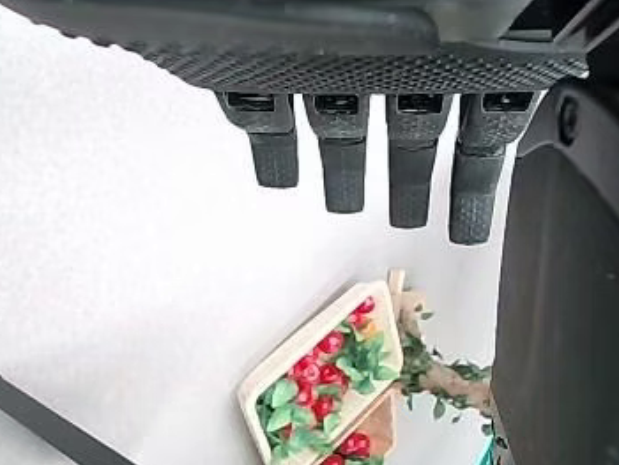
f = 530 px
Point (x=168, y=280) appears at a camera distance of 820 mm.
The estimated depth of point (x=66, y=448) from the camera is 533 mm.
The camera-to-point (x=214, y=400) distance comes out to 946 mm.
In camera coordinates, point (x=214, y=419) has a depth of 955 mm.
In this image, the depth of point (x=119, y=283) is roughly 759 mm.
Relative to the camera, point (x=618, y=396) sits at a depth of 55 mm.
